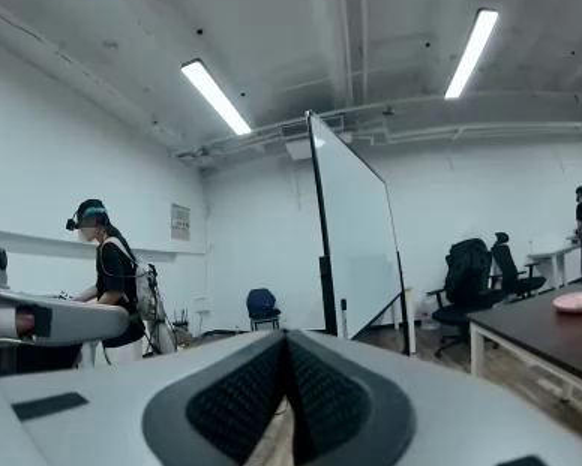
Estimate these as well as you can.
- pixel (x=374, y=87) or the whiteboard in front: The whiteboard.
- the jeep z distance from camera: Not in frame.
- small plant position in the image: Can't see any small plant.
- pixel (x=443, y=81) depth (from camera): 2.78 m.
